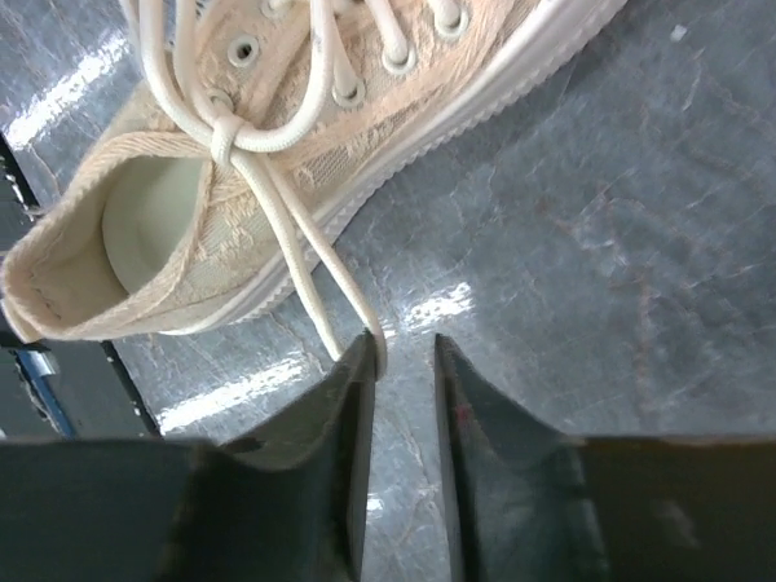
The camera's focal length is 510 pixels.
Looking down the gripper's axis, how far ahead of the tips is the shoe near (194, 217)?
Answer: 26 mm along the approach axis.
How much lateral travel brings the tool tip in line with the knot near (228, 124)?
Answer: Close to 44 mm left.
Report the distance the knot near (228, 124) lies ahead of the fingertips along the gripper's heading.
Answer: 32 mm or so.
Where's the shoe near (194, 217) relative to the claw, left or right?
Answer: Pretty sure it's left.
